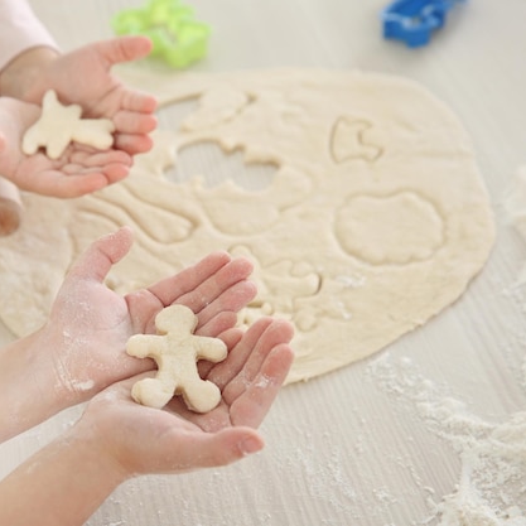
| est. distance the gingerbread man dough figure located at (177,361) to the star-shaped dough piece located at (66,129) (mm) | 241 |
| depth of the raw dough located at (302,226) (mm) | 988 |
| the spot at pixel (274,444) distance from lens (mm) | 869 |
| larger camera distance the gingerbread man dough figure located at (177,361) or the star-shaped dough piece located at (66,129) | star-shaped dough piece |
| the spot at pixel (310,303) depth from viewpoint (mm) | 937 |
